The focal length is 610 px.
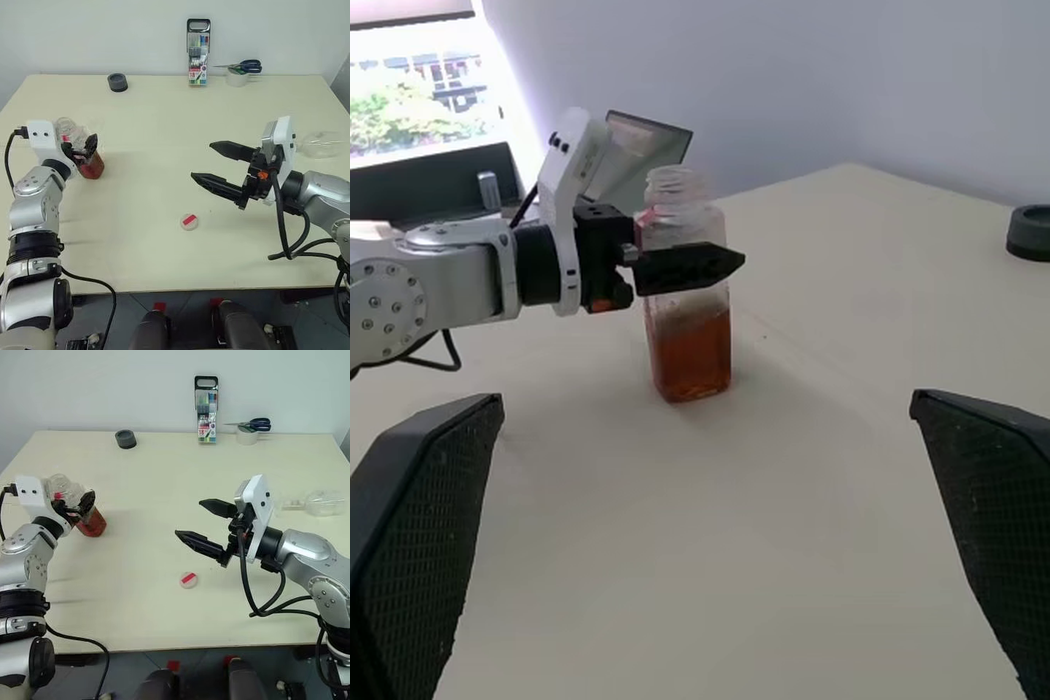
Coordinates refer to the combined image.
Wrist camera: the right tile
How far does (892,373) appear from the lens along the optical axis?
452 millimetres

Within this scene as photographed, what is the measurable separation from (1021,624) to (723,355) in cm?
35.1

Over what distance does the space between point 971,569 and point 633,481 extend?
11.70 inches

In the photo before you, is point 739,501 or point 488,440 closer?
point 488,440

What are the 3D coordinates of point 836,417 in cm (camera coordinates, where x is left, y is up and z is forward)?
(-9.0, -4.5, 41.5)

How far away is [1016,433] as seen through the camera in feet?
0.259

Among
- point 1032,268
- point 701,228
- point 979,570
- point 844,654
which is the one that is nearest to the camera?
point 979,570

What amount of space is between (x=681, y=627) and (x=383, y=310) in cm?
21.2

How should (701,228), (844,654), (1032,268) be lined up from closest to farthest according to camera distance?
(844,654), (701,228), (1032,268)

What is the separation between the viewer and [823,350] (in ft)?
1.590

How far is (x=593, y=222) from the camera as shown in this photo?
0.350 meters

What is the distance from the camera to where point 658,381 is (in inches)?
17.06

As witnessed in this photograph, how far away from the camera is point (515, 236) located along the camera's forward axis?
1.104ft

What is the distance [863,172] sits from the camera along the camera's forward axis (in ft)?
2.865

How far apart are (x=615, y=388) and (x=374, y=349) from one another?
0.191 meters

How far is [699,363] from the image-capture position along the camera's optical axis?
41.9 centimetres

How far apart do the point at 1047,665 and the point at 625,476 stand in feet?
1.038

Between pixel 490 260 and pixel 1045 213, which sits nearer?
pixel 490 260

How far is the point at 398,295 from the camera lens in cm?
29.7

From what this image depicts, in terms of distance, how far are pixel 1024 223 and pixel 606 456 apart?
0.446 meters

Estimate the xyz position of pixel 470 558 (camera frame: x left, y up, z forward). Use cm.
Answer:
(3.3, -3.0, 8.4)

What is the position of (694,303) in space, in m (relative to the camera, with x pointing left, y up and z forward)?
(0.004, 0.030, 0.391)

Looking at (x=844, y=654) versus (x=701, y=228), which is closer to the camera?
(x=844, y=654)
